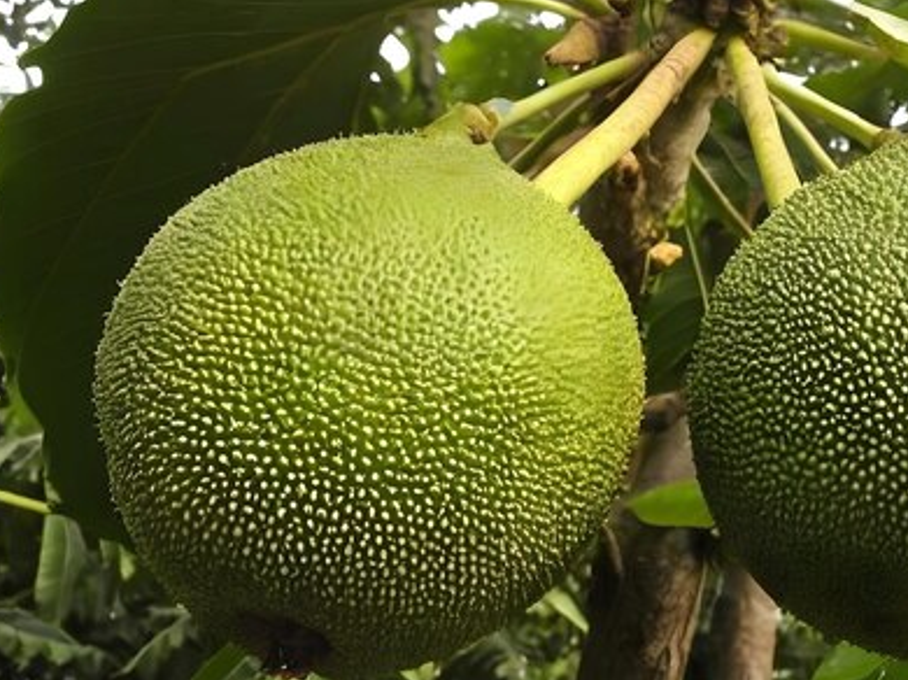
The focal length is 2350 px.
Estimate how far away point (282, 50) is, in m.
1.143
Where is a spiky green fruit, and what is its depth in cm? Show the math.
Pixel: (366, 399)
Endpoints: (161, 576), (576, 222)
Span in the image = sqrt((576 - 161)^2 + (576 - 222)^2) = 545 px
True span: about 20.9 cm
Depth = focal length * true span / span in the image = 2350 * 20.9 / 545 = 90.1 cm
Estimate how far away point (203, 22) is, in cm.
109.0
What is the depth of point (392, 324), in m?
0.886
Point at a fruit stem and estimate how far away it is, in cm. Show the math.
Pixel: (625, 122)
Endpoints: (552, 196), (713, 31)
Span in the image = sqrt((713 - 552)^2 + (196 - 31)^2) = 231 px
True span: about 10.0 cm
Depth = focal length * true span / span in the image = 2350 * 10.0 / 231 = 101.7 cm
